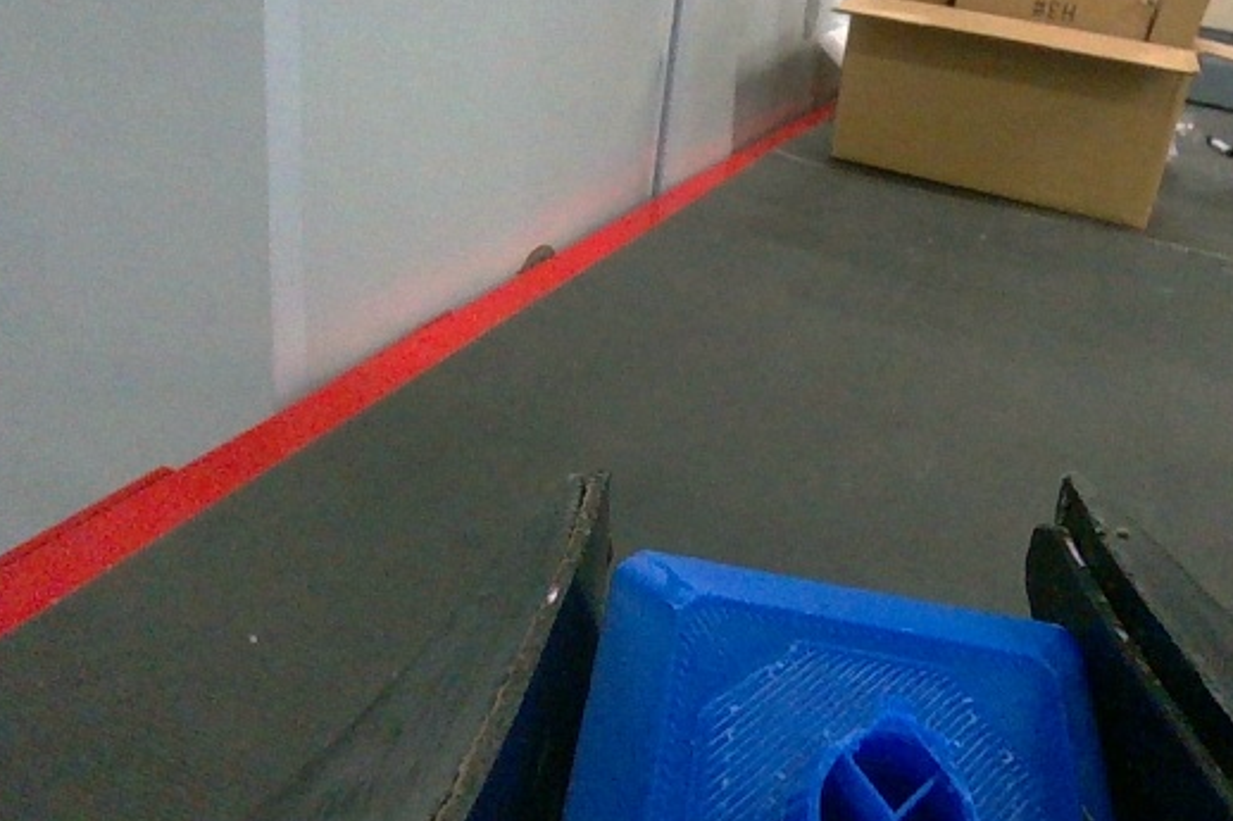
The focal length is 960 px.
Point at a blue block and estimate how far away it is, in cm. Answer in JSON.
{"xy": [755, 693], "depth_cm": 7.0}
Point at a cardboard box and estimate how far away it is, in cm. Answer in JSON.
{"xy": [1103, 8], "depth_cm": 128.5}
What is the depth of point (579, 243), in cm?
98.8
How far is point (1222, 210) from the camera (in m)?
1.522
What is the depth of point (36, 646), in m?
0.409
